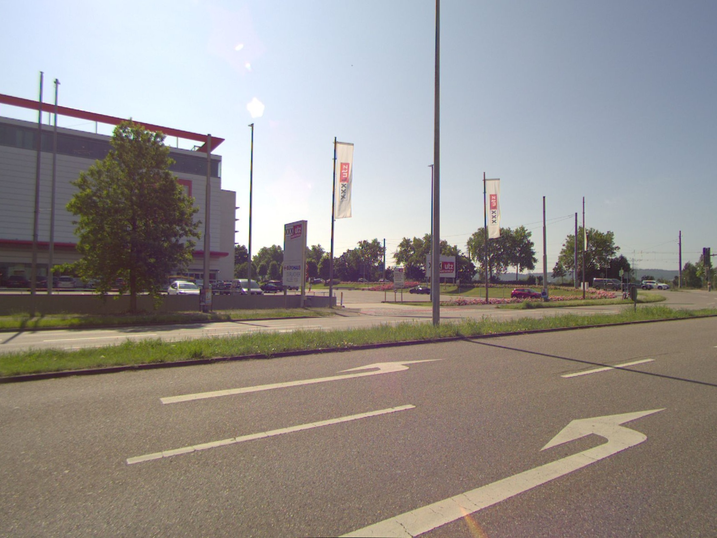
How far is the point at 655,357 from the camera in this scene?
8.35 meters

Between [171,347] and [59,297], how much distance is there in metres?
24.4

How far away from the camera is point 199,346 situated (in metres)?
7.45

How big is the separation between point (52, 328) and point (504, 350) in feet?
51.3

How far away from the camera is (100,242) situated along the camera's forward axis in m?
22.1

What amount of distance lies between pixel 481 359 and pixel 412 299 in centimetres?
3297

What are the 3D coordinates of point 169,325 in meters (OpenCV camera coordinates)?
(-7.03, 2.03, 16.28)

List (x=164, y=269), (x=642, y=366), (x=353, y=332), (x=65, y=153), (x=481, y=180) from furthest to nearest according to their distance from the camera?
(x=65, y=153) > (x=481, y=180) > (x=164, y=269) > (x=353, y=332) > (x=642, y=366)

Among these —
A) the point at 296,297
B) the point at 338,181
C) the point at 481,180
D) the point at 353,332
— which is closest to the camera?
the point at 353,332

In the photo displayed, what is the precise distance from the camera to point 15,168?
67.4 meters

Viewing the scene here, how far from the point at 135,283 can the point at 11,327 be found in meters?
8.95

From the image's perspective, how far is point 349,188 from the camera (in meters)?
30.2

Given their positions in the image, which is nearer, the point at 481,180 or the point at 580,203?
the point at 481,180

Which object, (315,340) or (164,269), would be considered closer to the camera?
(315,340)

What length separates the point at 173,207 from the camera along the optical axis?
2463cm

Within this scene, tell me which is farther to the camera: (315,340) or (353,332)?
(353,332)

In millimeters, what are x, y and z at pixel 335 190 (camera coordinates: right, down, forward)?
(-1619, -5182, 30438)

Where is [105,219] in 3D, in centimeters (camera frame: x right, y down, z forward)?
(-1326, -251, 2293)

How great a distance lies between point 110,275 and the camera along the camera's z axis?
23.6 m

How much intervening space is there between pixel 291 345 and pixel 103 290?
2033 centimetres

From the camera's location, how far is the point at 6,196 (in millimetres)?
66650

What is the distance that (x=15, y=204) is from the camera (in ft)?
221

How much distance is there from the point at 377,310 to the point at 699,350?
18367mm
